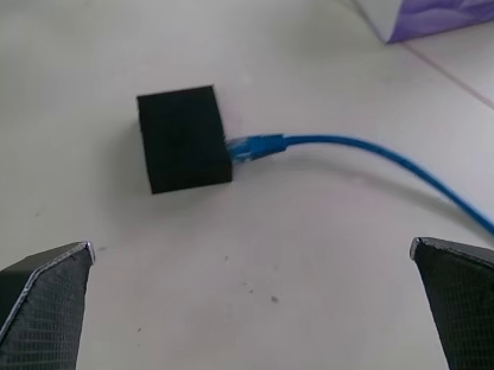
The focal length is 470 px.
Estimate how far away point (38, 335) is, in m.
0.071
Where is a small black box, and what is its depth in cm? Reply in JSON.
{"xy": [181, 121], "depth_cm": 25.0}
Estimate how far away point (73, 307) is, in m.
0.087
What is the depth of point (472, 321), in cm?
7.9
